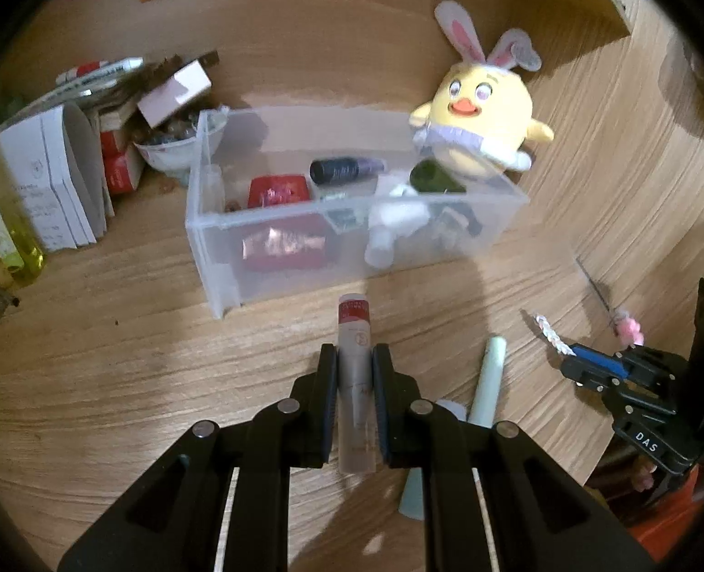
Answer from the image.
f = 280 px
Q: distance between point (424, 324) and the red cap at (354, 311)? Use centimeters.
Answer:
roughly 8.0 cm
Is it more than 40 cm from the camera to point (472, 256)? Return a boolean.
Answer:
false
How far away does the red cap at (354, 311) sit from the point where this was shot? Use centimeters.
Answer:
I'd estimate 13.5 cm.
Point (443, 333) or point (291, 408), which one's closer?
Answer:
Point (291, 408), by the look of it.
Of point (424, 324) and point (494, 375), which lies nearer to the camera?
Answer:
Point (494, 375) is closer to the camera.
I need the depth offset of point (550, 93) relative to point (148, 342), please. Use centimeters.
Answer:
It's 11.9 cm farther away.
